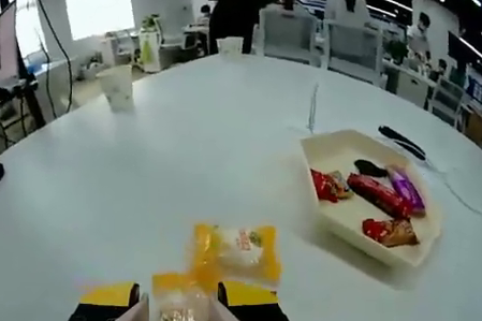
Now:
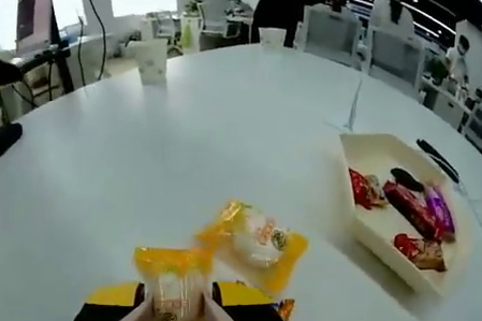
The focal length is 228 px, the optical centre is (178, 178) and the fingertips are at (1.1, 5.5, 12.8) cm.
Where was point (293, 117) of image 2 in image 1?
[257, 127]
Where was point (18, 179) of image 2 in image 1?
[7, 218]
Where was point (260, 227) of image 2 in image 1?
[237, 237]
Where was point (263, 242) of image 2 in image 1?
[247, 248]
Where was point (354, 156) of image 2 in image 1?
[316, 157]
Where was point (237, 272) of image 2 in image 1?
[229, 278]
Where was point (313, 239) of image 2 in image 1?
[288, 238]
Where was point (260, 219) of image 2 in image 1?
[234, 232]
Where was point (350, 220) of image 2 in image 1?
[317, 216]
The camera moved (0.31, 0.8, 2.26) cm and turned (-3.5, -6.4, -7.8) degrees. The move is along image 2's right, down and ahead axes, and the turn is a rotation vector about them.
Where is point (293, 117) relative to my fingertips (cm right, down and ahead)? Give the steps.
Match in image 1: (257, 127)
Lens distortion: too large to triangulate
Depth by eye ~ 28.8 cm
Right of the camera ~ 16.5 cm
Down from the camera ~ -8.7 cm
Offset = (right, down, depth) - fingertips = (16.5, -8.7, 28.8) - (1.1, 5.5, 12.8) = (15.4, -14.2, 16.0) cm
Would the fingertips close on that exact spot? no
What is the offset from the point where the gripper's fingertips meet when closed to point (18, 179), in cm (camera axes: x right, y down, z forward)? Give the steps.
Match in image 1: (7, 218)
Lens distortion: too large to triangulate
Depth by eye ~ 23.0 cm
Right of the camera ~ -19.6 cm
Down from the camera ~ 0.2 cm
Offset = (right, down, depth) - fingertips = (-19.6, 0.2, 23.0) - (1.1, 5.5, 12.8) = (-20.7, -5.3, 10.2) cm
Would the fingertips close on that exact spot? no
